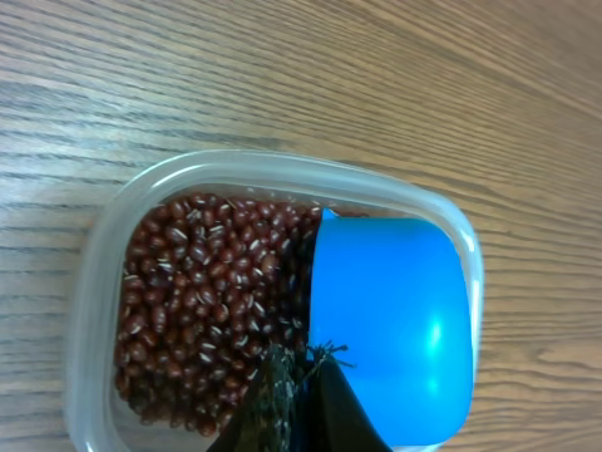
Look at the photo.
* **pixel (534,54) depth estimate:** 304 millimeters
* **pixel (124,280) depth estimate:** 141 millimeters
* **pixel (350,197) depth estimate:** 162 millimeters
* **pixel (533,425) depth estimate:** 316 millimeters
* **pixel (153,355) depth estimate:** 144 millimeters
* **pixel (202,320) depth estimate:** 152 millimeters
